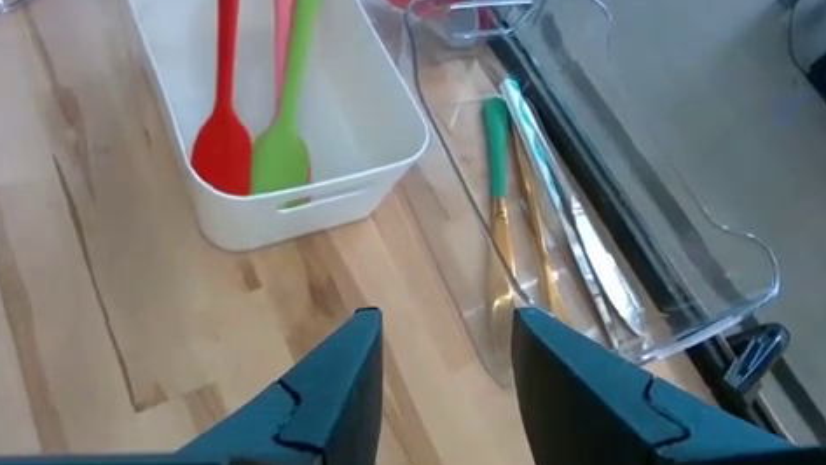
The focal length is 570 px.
1. How far off are the gripper fingertips from the green spoon located at 282,163 in millimetres? Digits only.
275
2. How far left or right of the fingertips is the red spoon located at 224,142 in millimetres?
left: 124
3. How far in front of the tool tip does the red spoon located at 224,142 sit along the approach axis, ignoring sideways offset in millimetres? Digits only.
254
